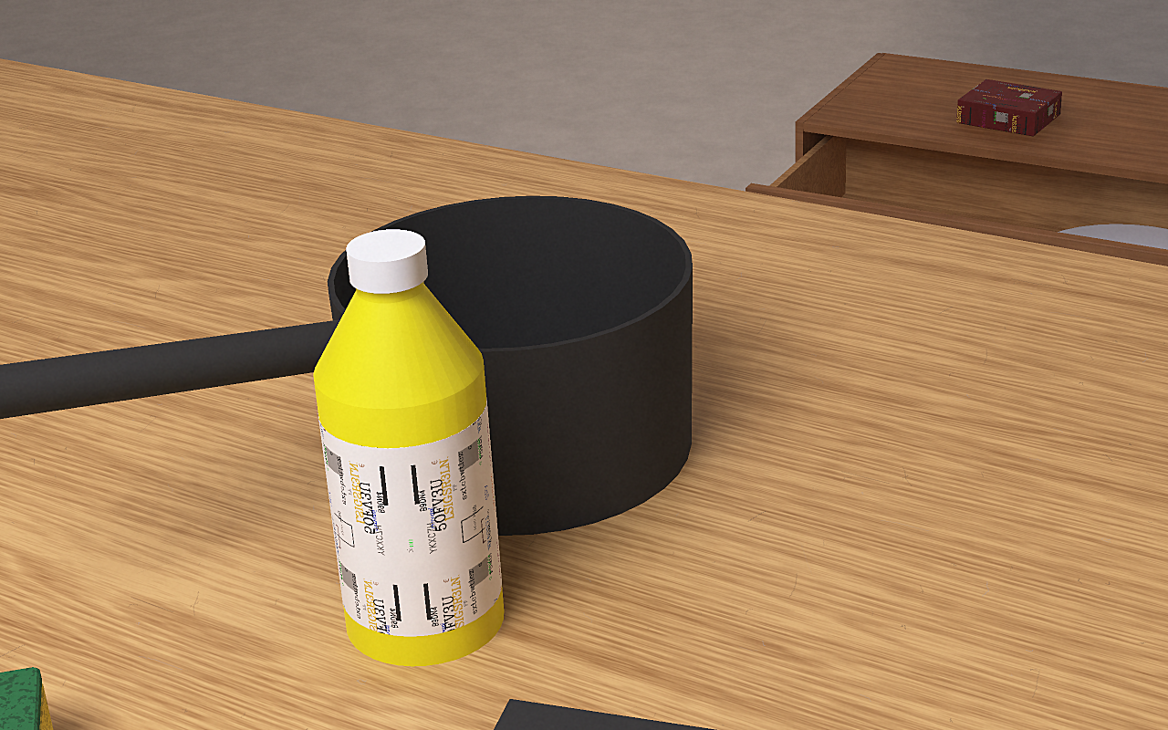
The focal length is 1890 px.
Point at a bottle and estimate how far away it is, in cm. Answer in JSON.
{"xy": [408, 464], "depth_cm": 72.5}
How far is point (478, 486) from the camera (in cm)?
74.9
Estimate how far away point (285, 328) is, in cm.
82.2
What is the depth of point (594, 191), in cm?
120.3
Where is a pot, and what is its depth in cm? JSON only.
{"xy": [503, 289], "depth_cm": 97.5}
